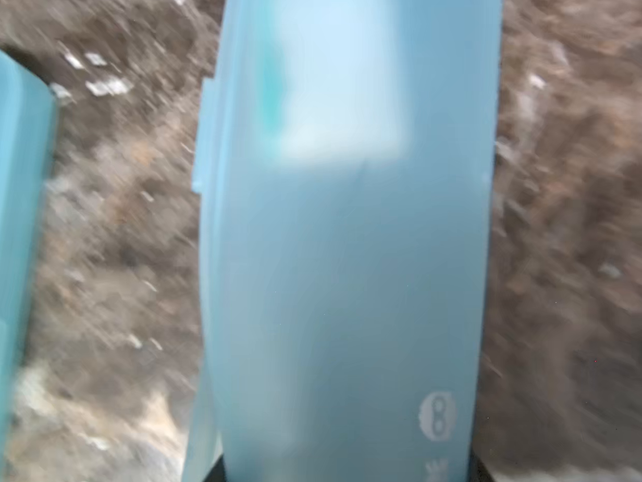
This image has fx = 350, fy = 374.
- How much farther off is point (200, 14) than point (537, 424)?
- Estimated 3.7 centimeters.
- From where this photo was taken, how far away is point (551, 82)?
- Around 12.7 centimeters.
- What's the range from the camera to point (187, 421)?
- It's 12.9 centimeters away.
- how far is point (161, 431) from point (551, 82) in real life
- Estimated: 18.7 centimeters.
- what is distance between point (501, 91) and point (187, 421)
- Looks like 16.2 centimeters.
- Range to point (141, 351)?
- 13.4 centimeters or so.
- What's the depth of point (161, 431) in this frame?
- That's 12.9 centimeters.
